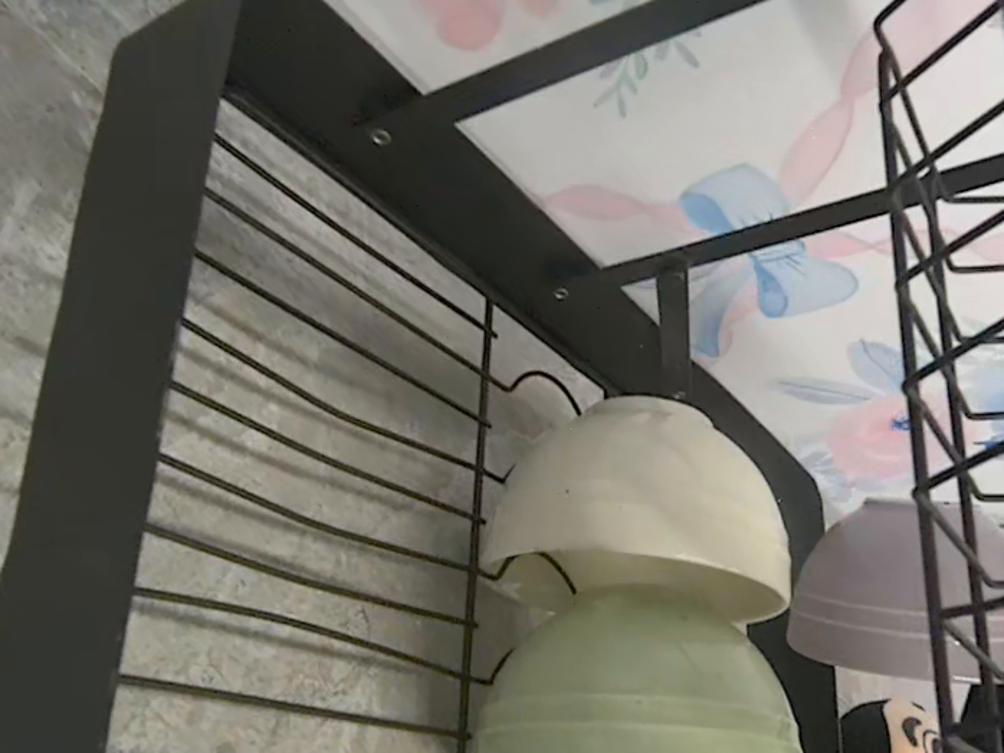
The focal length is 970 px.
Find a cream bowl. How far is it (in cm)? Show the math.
Pixel: (642, 490)
Opposite edges: (498, 499), (779, 514)
Size in the image = √((779 − 498)² + (514 − 499)²) = 281 px
Physical size ≈ 9.5 cm
Distance from the camera = focal length × physical size / size in the image = 970 × 9.5 / 281 = 32.8 cm
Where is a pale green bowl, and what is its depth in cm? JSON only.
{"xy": [627, 706], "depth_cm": 28.4}
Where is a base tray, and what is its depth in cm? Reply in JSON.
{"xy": [30, 552], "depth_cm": 19.3}
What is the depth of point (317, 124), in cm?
27.8
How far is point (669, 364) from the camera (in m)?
0.405
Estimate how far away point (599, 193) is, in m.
0.499
